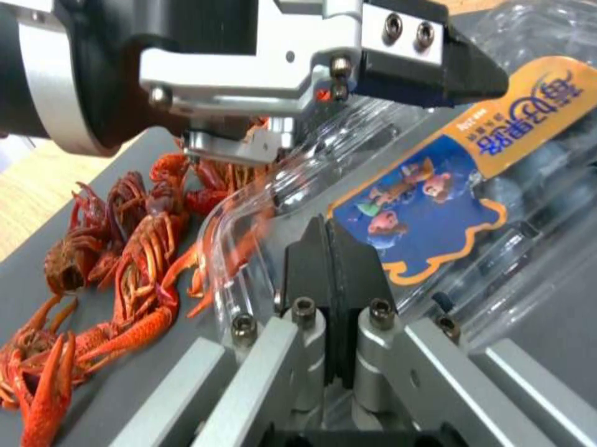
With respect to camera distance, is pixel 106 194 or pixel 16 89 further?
pixel 106 194

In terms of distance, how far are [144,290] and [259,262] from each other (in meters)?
0.06

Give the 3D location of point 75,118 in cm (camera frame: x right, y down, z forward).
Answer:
(-7.0, -2.5, 9.4)

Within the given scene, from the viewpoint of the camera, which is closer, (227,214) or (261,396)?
(261,396)

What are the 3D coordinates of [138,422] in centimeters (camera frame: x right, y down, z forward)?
(-3.3, 3.0, 6.1)

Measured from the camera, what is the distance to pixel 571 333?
10.5cm

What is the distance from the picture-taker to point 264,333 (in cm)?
8.0

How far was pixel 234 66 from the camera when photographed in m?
0.09

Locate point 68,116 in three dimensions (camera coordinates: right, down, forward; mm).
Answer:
(-72, -25, 93)

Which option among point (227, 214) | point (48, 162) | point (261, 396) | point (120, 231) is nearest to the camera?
point (261, 396)

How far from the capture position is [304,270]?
0.11 metres

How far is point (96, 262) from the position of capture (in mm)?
211

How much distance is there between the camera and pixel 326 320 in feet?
0.32

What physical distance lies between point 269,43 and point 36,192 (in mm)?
452

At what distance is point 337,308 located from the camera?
9.9 centimetres

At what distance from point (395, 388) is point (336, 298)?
1.07 inches

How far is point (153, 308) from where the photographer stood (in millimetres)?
174

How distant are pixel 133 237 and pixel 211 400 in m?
0.14

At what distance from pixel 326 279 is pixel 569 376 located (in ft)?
0.27

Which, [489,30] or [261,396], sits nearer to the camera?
[261,396]

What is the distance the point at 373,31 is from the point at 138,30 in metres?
0.07

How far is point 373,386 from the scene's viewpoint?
0.300ft

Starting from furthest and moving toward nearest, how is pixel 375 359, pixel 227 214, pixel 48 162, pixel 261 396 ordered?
pixel 48 162 → pixel 227 214 → pixel 375 359 → pixel 261 396
